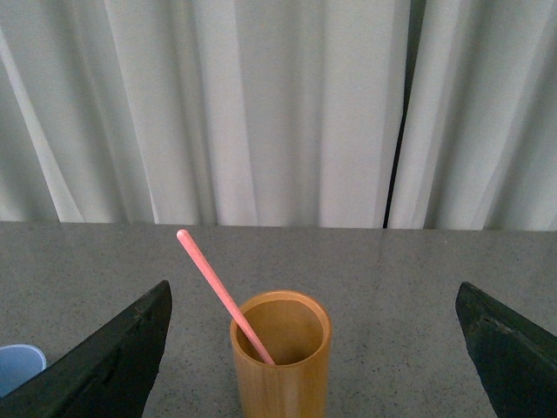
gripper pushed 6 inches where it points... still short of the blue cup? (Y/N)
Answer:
N
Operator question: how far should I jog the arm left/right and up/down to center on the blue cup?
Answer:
9.0 inches left, 7.4 inches down
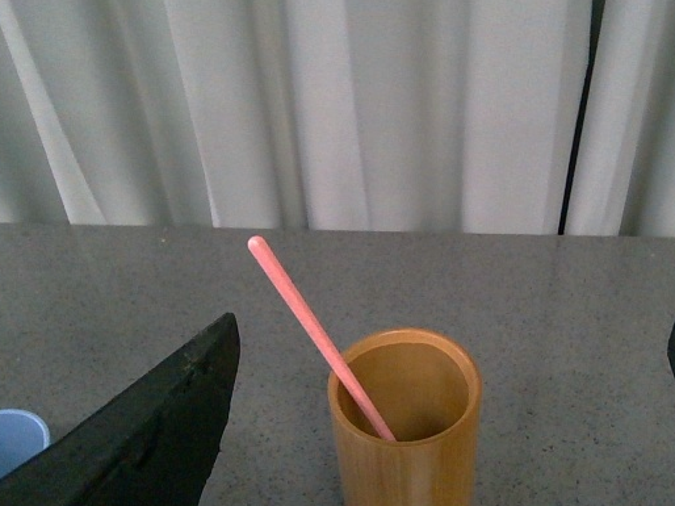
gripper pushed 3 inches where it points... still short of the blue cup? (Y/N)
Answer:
Y
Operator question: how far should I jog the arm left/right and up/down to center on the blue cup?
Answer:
9.0 inches left, 7.4 inches down
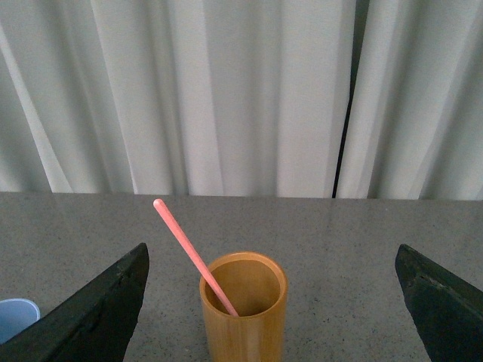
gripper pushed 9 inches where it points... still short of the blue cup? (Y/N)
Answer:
N
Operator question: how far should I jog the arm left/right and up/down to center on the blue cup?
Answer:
9.0 inches left, 7.4 inches down
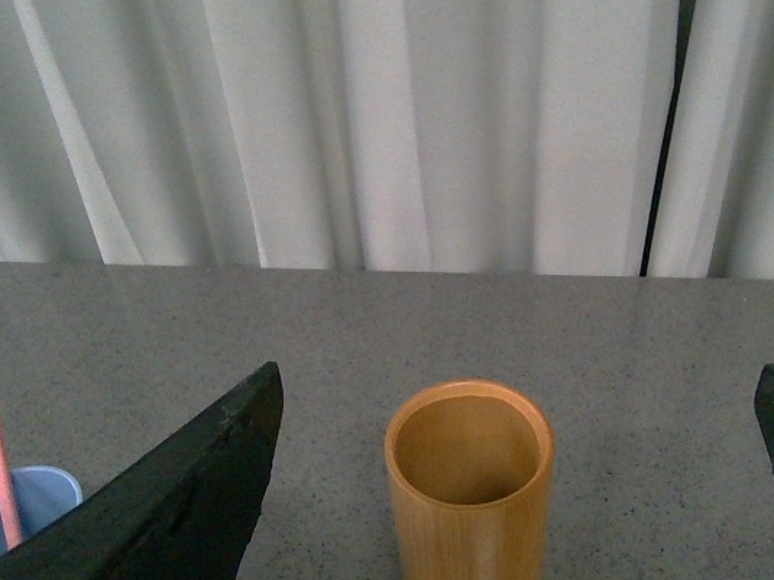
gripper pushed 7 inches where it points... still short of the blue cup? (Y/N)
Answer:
N
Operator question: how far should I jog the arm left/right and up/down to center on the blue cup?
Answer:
8.8 inches left, 7.4 inches down
